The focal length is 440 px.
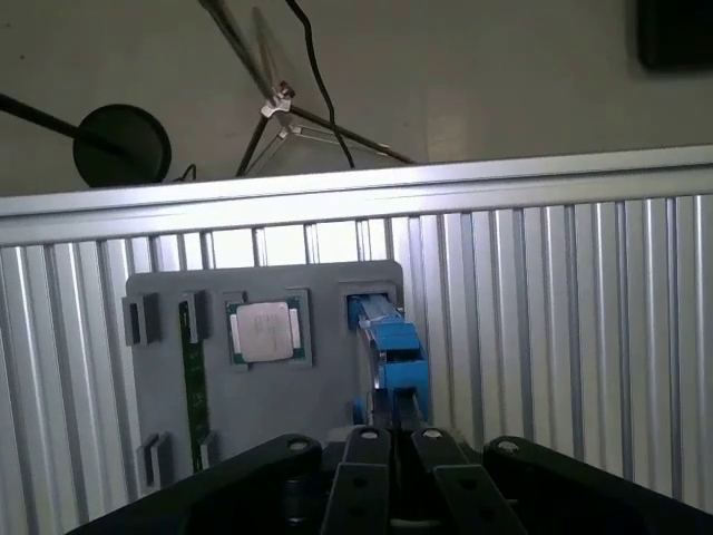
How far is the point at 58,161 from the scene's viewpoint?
1159mm

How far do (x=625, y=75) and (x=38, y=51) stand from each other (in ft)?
5.15

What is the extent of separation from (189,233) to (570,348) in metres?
0.31

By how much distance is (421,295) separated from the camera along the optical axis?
341 millimetres

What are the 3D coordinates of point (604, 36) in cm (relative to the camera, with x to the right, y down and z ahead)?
(67.1, -64.2, 117.9)

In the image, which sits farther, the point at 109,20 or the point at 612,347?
the point at 109,20

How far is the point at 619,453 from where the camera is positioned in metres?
0.34

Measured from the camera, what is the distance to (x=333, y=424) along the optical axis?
0.34 meters

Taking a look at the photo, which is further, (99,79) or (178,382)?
(99,79)

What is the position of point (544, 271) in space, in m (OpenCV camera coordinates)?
(0.147, -0.002, 0.344)

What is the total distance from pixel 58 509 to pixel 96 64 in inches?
47.10

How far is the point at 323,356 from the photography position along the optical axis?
0.33 m

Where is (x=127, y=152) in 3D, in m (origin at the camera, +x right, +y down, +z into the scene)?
(-0.583, -0.310, 1.116)

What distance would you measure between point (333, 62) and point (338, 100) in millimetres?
103

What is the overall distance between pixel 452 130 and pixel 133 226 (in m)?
1.01

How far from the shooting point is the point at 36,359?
0.34 meters

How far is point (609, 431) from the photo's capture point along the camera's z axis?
34.5cm

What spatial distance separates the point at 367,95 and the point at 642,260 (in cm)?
97.0

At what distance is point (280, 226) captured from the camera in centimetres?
33.8

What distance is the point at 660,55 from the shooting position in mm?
1133

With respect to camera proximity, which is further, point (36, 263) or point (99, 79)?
point (99, 79)
